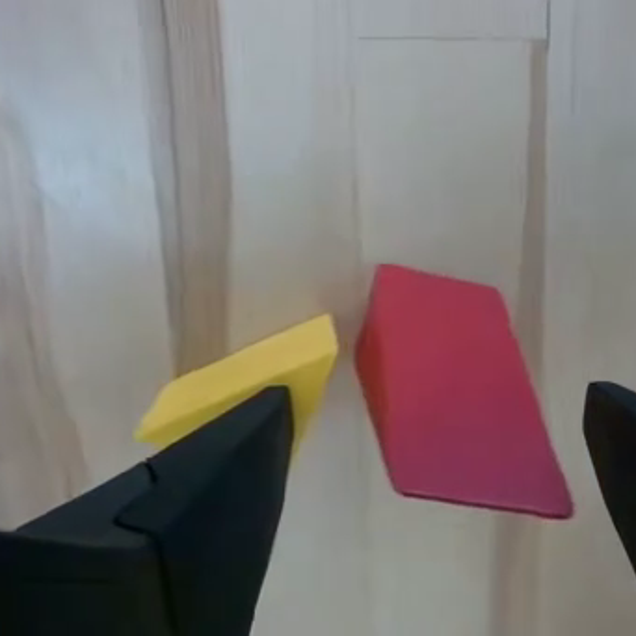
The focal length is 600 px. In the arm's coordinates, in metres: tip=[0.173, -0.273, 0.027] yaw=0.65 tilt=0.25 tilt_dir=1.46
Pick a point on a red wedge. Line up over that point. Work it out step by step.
Red wedge: pixel (458, 393)
Where the gripper would land: (435, 412)
Error right in the image ≈ 0.003 m
Error up in the image ≈ 0.004 m
Image right, in the arm's axes = (cos(yaw), sin(yaw)) = (cos(0.65), sin(0.65)) = (0.796, 0.605)
Image up, in the arm's axes = (-sin(yaw), cos(yaw)) = (-0.605, 0.796)
Move = error right × image right + error up × image up = 0.003 × (0.796, 0.605) + 0.004 × (-0.605, 0.796) = (0.000, 0.005) m
Target = tip + move = (0.173, -0.273) + (0.000, 0.005) = (0.173, -0.268) m
Distance to move = √(0.000² + 0.005²) = 0.005 m
Lined up before moving (within 0.02 m)? 0.005 < 0.02, so yes
